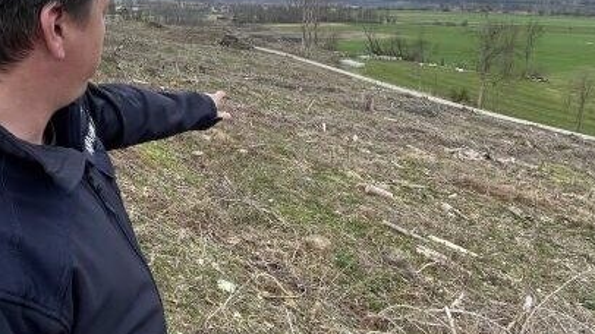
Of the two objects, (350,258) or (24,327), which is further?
(350,258)

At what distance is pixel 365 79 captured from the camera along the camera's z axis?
3537 centimetres

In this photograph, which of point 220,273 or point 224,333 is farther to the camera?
point 220,273

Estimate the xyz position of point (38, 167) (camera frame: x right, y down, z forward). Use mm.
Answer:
(-507, 2, 1209)

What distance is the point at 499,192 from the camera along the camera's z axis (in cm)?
1082

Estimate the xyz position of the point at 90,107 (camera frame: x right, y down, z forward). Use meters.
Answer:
(-0.78, -0.22, 2.35)

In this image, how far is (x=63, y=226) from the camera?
1192mm

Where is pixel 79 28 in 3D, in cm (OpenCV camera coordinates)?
(-47, -30, 134)

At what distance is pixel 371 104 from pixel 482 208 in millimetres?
9681

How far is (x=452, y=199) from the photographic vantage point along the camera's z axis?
9884mm

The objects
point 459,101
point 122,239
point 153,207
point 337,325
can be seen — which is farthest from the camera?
point 459,101

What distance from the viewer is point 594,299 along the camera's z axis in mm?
7238

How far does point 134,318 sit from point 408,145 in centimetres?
1253

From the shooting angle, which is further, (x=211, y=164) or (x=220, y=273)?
(x=211, y=164)

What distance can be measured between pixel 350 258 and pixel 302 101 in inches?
420

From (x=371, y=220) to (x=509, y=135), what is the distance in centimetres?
1310

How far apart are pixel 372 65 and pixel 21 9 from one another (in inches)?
2172

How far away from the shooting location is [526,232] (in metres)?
9.20

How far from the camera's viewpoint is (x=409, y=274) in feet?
20.5

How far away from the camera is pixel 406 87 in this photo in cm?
4177

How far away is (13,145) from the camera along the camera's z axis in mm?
1139

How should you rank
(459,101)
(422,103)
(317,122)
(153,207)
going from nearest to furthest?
(153,207) < (317,122) < (422,103) < (459,101)

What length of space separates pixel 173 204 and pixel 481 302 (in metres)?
2.94
